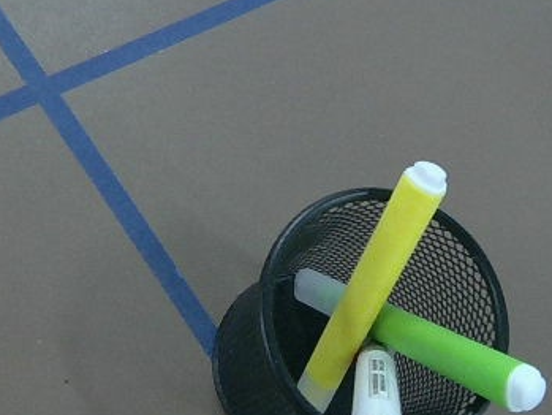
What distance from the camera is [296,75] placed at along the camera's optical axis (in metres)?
0.378

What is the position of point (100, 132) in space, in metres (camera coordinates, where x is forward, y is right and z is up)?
(0.339, -0.078, 0.033)

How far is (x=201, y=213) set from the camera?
1.110 ft

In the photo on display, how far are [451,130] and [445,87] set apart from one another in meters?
0.026

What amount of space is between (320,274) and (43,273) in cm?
11.5

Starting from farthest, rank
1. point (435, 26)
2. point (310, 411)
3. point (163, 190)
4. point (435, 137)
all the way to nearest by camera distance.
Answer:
1. point (435, 26)
2. point (435, 137)
3. point (163, 190)
4. point (310, 411)

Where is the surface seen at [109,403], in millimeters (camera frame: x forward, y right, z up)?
(299, -67, -79)

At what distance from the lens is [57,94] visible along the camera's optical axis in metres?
0.340

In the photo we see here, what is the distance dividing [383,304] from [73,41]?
0.632 feet

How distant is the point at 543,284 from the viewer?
0.375 m

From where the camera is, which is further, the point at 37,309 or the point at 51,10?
the point at 51,10

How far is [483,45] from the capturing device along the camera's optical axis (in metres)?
0.420

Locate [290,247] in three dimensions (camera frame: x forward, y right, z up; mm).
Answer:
(261, 5, -14)

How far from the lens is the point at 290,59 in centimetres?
38.1

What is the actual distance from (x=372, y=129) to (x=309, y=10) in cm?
7.3

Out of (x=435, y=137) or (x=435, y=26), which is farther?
(x=435, y=26)

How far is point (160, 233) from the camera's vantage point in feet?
1.081

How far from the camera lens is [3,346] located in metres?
0.297

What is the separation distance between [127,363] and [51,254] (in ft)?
0.182

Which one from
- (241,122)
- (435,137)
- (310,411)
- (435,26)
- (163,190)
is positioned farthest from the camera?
(435,26)

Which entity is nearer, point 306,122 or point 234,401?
point 234,401

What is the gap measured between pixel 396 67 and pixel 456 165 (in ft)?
0.206

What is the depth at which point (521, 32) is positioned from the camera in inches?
17.01
